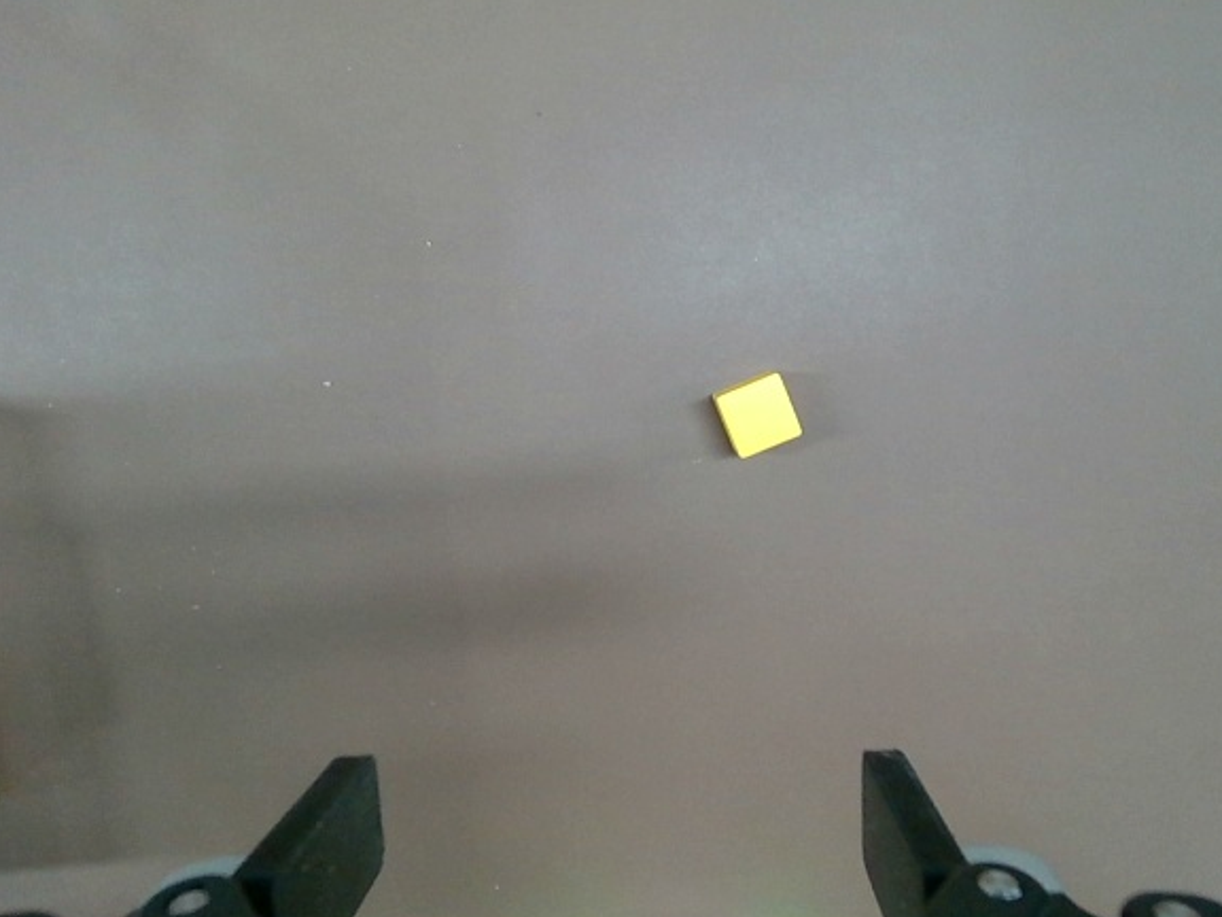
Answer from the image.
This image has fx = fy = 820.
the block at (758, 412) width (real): 0.053 m
